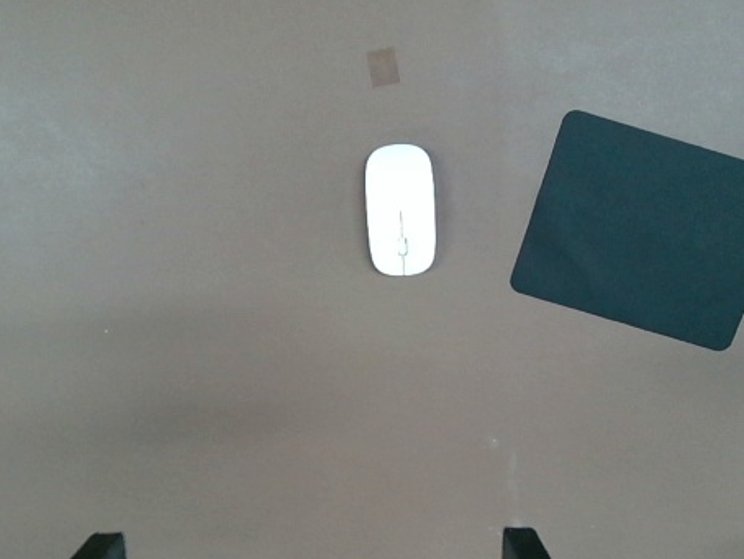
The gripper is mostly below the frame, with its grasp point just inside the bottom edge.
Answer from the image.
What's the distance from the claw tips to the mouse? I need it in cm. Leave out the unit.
41.5
